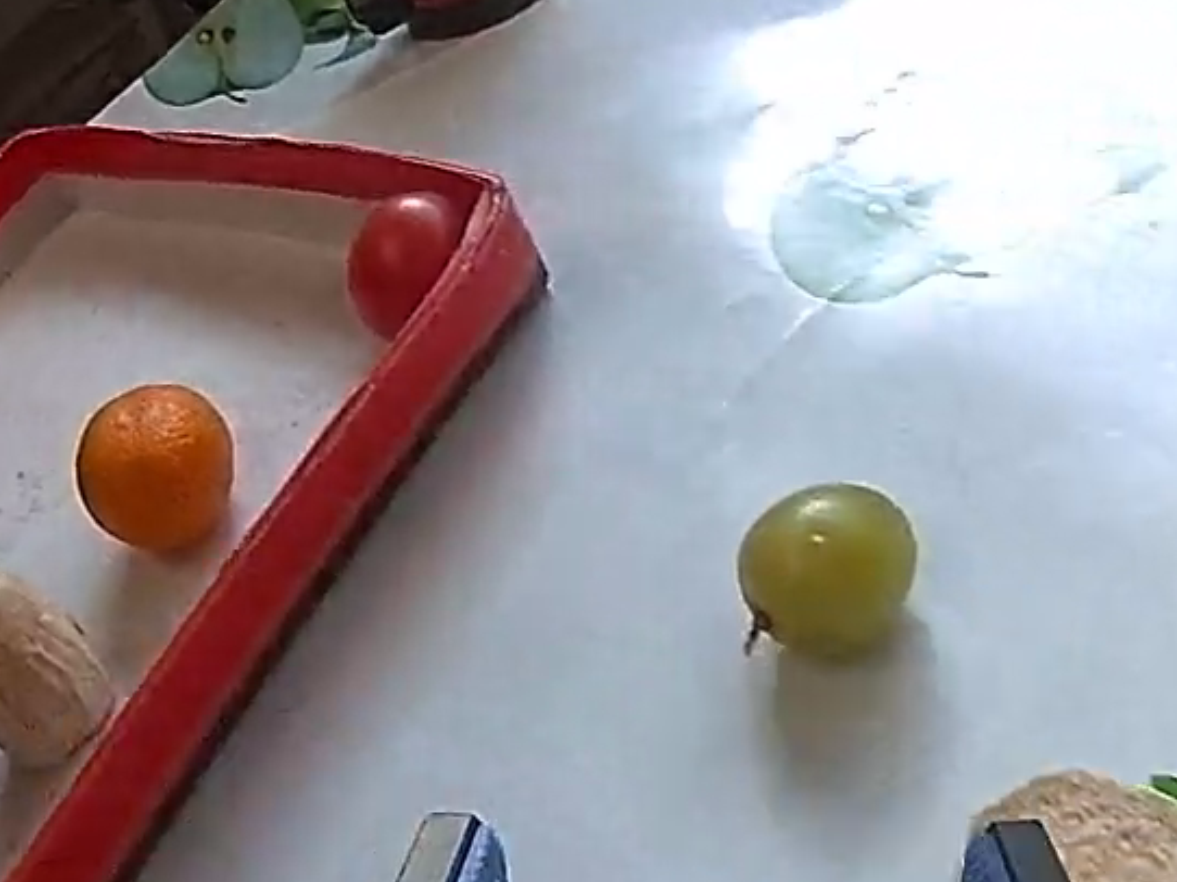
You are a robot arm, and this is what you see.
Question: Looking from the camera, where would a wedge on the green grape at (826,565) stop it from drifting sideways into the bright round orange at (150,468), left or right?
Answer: left

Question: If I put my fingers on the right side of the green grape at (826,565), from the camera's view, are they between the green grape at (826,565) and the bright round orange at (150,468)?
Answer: no

